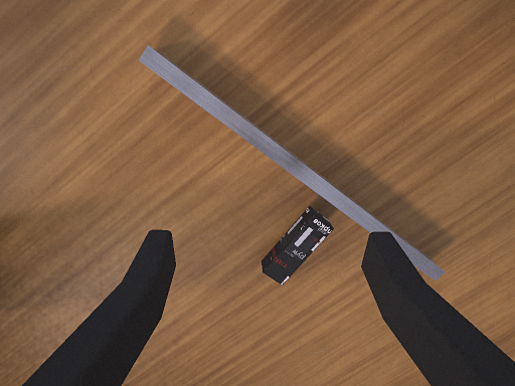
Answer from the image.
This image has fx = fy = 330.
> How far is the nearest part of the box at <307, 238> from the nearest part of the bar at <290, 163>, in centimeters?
1.4 cm
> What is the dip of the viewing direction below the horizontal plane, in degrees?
71°
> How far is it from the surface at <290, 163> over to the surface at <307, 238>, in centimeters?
6.0 cm
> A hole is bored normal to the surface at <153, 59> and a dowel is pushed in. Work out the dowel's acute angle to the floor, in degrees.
89°
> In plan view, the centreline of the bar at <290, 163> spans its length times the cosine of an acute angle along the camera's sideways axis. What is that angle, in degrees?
37°
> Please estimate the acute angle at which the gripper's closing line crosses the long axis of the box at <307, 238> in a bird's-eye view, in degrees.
53°
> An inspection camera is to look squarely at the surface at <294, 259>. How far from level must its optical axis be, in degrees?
90°
